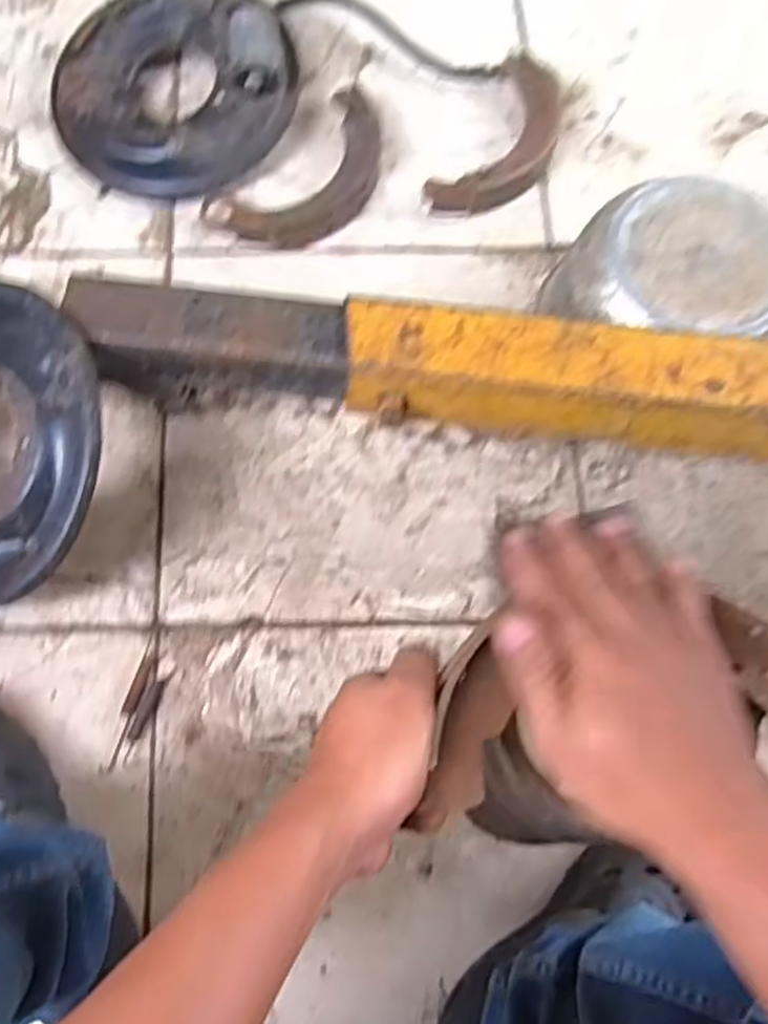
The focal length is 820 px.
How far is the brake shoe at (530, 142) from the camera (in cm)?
89.4
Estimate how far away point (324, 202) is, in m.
0.851
